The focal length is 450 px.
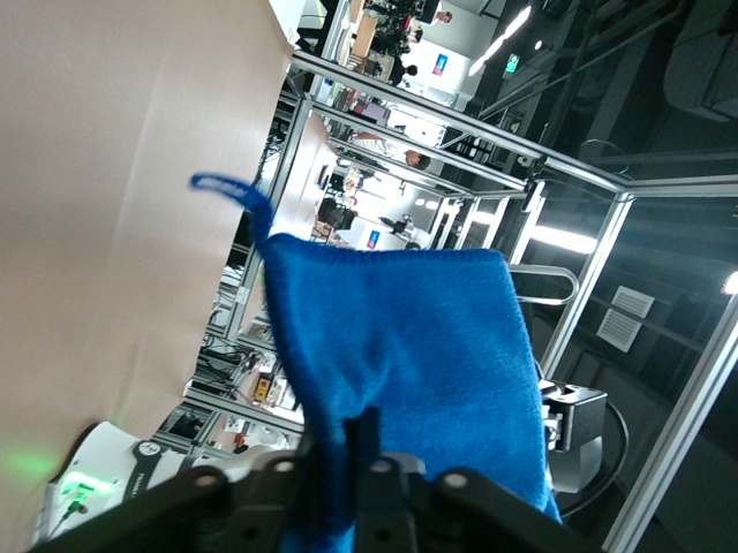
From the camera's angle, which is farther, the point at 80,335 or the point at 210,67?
the point at 210,67

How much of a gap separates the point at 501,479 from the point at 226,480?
0.10 meters

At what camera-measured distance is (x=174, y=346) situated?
3.953 feet

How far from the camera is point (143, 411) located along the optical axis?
1128 millimetres

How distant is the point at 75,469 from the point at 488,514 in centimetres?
92.4

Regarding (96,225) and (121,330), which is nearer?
(96,225)

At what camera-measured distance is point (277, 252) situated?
0.17 metres

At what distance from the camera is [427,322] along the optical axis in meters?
0.18

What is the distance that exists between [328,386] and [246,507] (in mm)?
52

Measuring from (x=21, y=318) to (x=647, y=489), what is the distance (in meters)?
1.20

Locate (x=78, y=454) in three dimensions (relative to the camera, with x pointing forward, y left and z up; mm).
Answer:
(793, 526, -311)

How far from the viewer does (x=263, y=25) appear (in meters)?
1.03

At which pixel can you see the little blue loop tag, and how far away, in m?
(235, 194), 0.184 m

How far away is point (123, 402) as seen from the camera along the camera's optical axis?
0.97 metres

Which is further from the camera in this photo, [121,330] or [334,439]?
[121,330]

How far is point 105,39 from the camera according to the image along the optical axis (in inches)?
20.38

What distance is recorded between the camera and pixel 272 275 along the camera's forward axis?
161mm

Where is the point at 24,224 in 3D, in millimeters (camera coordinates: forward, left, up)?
(491, 386, 64)
